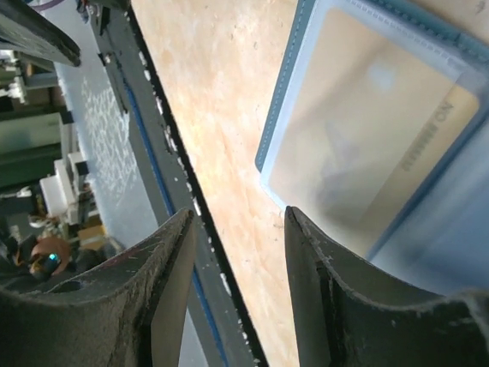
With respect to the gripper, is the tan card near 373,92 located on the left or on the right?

right

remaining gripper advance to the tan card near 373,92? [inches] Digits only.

0.4

